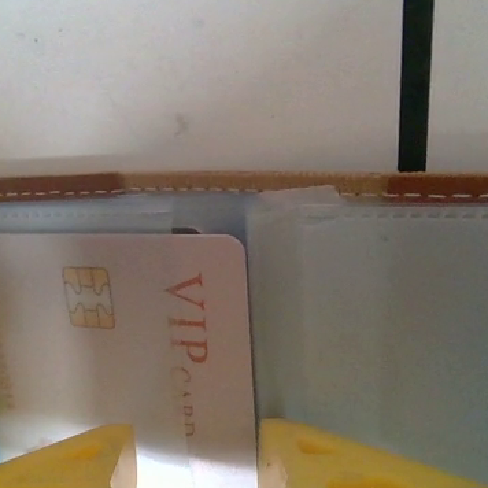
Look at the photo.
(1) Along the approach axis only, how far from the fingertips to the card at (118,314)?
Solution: approximately 10 millimetres
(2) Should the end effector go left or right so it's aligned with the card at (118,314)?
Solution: left
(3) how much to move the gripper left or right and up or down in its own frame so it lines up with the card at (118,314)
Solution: left 13 millimetres, then up 21 millimetres
